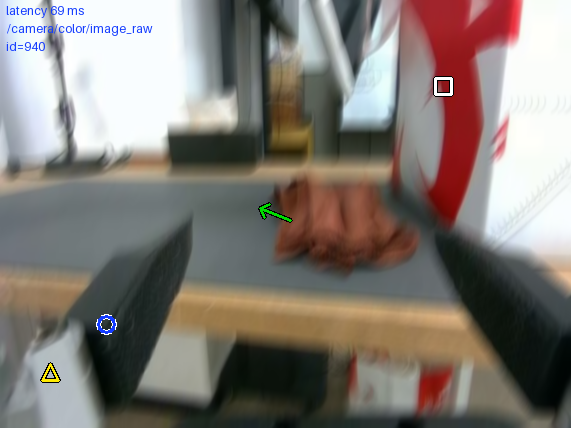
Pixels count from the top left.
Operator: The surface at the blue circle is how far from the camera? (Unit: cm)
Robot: 6.8
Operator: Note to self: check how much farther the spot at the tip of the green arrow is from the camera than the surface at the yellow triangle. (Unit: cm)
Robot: 36.0
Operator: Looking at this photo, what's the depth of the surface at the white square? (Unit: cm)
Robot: 29.5
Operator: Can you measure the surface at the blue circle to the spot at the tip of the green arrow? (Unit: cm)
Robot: 35.3
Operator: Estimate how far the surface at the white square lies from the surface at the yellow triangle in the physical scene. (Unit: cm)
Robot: 33.7
